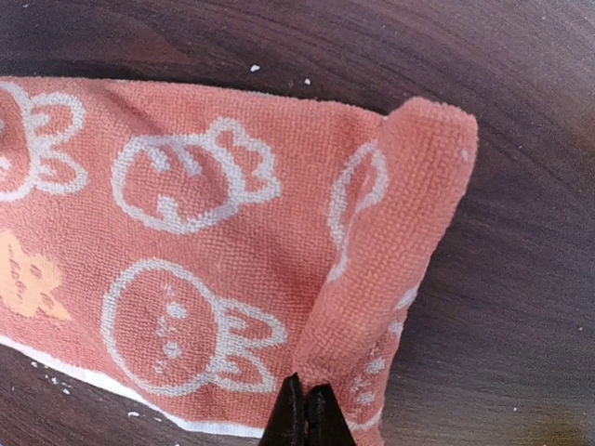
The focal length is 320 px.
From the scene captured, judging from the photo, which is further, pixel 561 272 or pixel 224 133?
pixel 561 272

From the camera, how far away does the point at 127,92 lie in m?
0.096

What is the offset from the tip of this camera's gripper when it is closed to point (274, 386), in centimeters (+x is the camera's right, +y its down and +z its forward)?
(-1.1, 0.3, 0.8)

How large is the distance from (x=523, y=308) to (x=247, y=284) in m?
0.128

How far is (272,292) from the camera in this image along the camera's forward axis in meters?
0.100

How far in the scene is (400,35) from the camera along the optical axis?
116 millimetres

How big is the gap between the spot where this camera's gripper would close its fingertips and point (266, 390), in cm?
1.8

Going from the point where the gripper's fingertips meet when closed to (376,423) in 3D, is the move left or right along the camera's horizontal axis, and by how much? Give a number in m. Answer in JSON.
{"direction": "right", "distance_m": 0.026}

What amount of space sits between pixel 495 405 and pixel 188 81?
0.211 m

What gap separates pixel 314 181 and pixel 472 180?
70 mm

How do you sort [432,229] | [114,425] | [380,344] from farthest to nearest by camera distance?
[114,425] > [380,344] > [432,229]

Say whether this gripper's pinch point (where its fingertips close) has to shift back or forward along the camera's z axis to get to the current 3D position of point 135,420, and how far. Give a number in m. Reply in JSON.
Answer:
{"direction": "forward", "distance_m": 0.022}

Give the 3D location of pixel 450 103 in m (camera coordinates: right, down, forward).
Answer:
(0.063, -0.050, 0.118)

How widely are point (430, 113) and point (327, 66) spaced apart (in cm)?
6.6

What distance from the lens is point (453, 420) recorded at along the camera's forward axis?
12.2 centimetres

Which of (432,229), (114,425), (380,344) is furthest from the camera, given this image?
(114,425)

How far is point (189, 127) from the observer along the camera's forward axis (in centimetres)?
9.9

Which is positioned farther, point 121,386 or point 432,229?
point 121,386

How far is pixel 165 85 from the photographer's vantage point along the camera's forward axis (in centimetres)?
10.0

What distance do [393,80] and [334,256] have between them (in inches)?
2.98

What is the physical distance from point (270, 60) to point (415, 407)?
0.532ft

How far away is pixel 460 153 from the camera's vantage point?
6.3cm

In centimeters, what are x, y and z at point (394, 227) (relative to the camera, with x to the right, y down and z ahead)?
(2.1, 0.1, 6.8)

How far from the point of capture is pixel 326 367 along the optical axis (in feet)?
0.271

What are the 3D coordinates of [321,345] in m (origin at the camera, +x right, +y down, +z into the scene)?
(0.005, 0.034, 0.082)

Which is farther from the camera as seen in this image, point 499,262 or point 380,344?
point 499,262

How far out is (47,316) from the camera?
0.098m
